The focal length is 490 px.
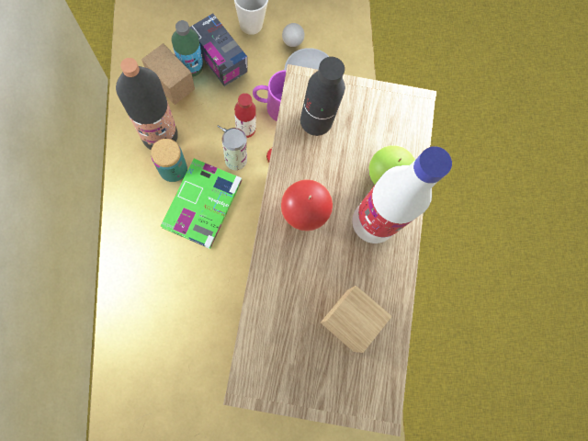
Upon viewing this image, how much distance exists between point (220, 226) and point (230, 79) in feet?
1.222

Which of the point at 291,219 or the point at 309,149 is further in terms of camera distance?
the point at 309,149

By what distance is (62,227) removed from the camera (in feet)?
4.752

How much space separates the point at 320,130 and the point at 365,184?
9.7 centimetres

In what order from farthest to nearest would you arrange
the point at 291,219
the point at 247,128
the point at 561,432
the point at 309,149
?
the point at 561,432
the point at 247,128
the point at 309,149
the point at 291,219

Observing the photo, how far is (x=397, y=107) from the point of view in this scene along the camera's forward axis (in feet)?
2.366

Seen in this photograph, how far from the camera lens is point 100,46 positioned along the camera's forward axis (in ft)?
6.516

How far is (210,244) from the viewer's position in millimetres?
1110

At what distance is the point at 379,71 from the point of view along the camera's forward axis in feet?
6.773

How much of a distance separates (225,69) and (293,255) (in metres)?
0.667

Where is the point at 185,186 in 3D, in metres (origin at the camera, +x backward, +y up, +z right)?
(-1.137, 0.078, -0.253)

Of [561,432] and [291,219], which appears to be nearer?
[291,219]

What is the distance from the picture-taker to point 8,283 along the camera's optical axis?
1.119 meters

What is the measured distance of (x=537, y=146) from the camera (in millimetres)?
2041

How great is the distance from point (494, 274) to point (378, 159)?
1435 millimetres

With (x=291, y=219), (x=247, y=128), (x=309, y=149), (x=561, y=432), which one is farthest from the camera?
(x=561, y=432)

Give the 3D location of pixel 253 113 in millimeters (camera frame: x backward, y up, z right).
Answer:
(-1096, 238, -91)

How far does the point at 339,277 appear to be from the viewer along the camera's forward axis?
2.147 ft

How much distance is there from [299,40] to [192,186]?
1.495ft

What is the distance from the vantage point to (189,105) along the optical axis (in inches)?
47.59

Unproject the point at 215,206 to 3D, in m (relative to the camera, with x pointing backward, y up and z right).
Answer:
(-1.132, 0.033, -0.181)

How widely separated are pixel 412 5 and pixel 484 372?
1.529 m

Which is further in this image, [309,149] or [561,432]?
[561,432]
